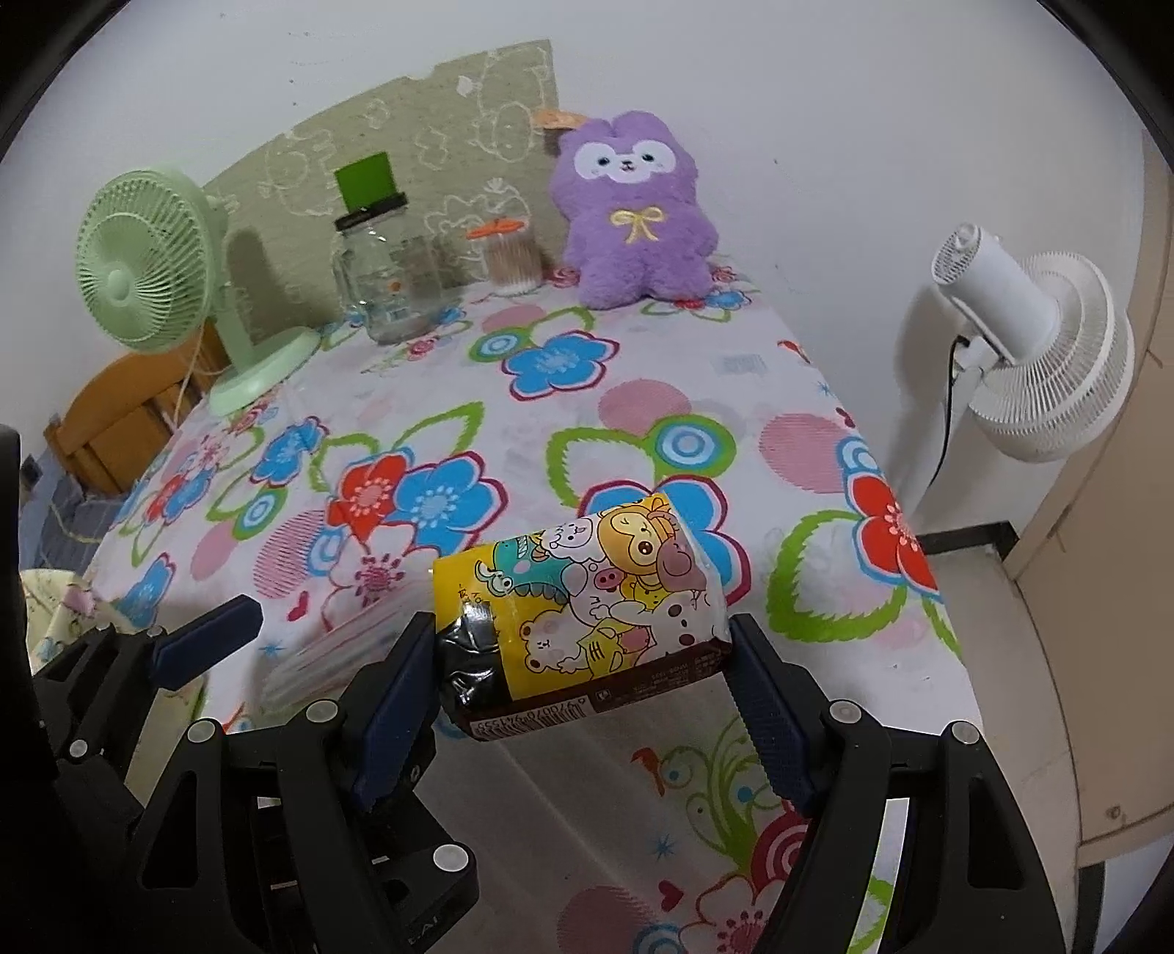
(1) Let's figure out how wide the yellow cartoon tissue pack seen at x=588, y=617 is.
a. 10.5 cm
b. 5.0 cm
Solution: b
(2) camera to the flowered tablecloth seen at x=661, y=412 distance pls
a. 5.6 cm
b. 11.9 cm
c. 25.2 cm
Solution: c
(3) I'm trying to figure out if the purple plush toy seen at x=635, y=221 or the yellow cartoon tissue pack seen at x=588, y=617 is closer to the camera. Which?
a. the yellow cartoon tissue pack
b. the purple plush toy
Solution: a
